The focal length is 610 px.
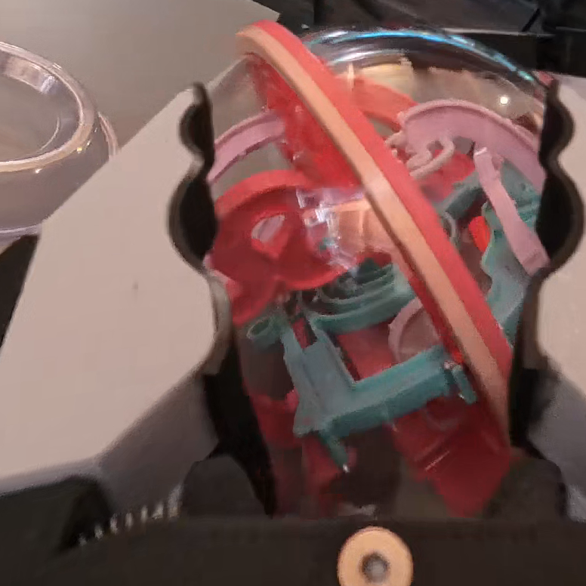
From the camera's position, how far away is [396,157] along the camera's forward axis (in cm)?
12.6

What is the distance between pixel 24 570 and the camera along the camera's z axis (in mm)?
64

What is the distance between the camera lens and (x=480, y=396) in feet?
0.386

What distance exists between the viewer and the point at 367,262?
0.130m

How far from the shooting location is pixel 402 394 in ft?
0.414

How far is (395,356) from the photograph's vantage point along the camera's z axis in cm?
13.1

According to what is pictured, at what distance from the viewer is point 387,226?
11.7 centimetres

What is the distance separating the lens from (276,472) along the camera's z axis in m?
0.149
